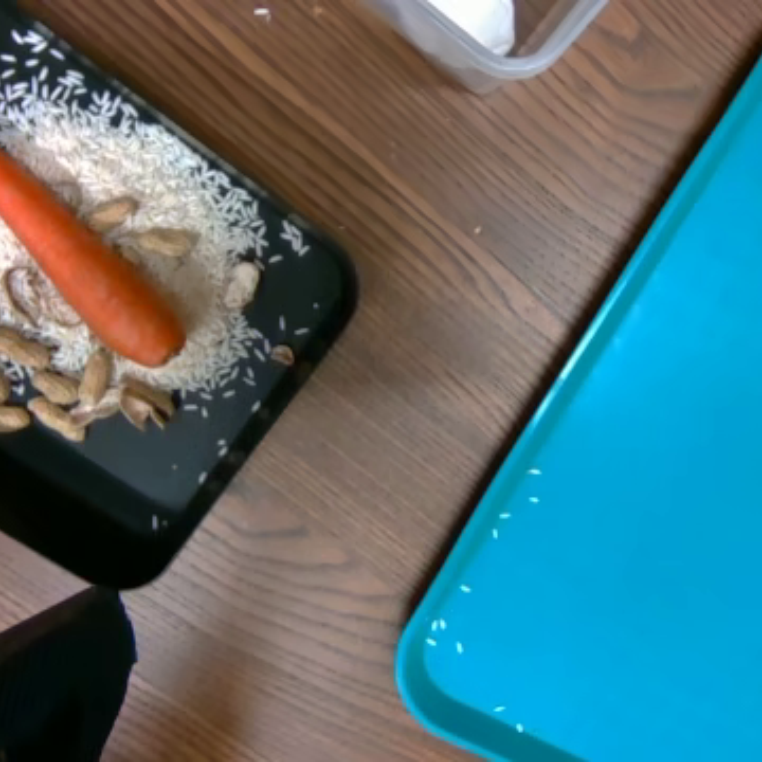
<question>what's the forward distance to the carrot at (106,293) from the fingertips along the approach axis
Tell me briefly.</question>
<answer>0.194 metres ahead.</answer>
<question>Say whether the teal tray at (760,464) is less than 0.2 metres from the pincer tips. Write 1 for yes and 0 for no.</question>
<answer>0</answer>
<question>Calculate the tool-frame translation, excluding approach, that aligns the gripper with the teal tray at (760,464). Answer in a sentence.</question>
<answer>It's 0.155 metres right and 0.121 metres down in the gripper's frame.</answer>
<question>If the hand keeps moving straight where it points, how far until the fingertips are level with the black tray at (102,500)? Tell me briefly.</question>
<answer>Close to 0.199 metres.</answer>
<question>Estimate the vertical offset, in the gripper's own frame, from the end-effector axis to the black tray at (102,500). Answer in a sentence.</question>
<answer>Move 0.123 metres down.</answer>
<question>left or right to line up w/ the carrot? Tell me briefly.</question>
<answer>Left.</answer>
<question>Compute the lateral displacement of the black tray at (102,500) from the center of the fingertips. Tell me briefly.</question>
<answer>Estimate: 0.172 metres left.</answer>
